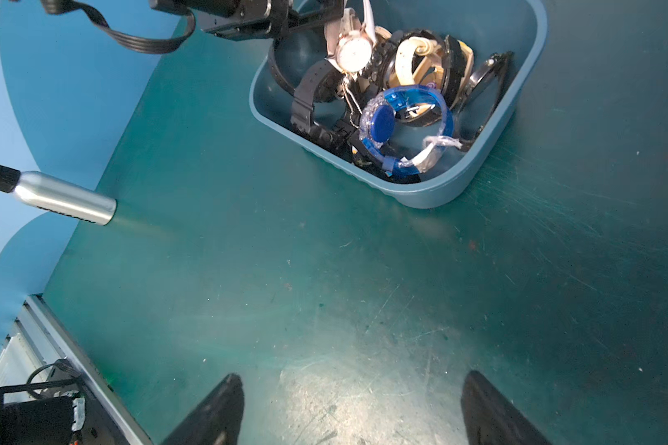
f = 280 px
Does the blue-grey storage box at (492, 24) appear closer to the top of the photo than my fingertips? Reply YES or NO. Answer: YES
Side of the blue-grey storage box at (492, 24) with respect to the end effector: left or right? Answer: right
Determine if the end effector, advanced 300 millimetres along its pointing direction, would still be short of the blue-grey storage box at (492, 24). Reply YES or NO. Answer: NO
